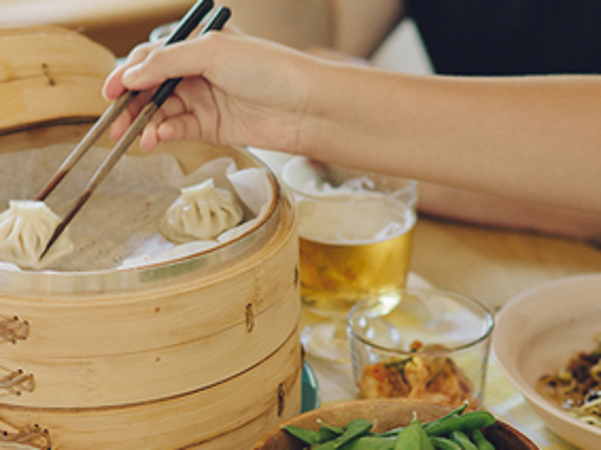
the wooden chopsticks near [134, 124] to point [24, 160] dist: 116 mm
range to point [353, 289]: 1024 mm
the wooden chopsticks near [134, 124] camera depth: 911 mm
distance camera to point [24, 160]: 1006 mm
sensor-to-point [66, 62] distance: 959 mm
point [313, 298] z-depth: 1044 mm
